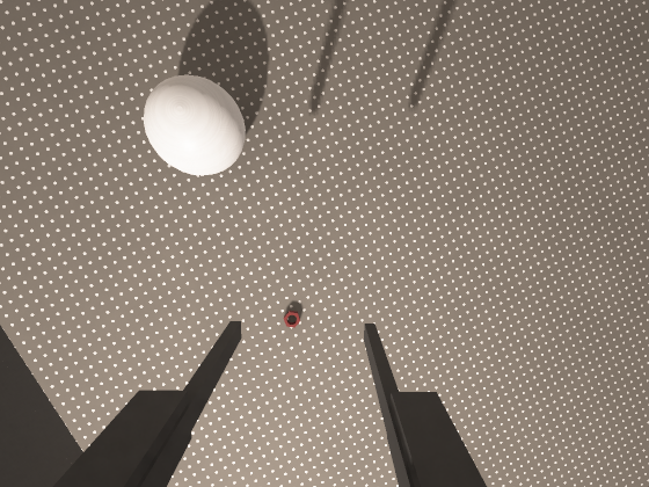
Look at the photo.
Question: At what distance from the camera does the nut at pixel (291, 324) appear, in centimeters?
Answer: 26.4 cm

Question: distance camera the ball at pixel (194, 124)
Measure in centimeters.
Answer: 19.6 cm

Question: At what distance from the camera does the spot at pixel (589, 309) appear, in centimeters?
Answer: 29.3 cm

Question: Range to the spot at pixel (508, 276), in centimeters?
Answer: 28.5 cm

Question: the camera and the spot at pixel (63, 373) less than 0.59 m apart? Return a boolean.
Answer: true

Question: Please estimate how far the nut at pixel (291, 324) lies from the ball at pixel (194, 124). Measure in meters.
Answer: 0.169 m

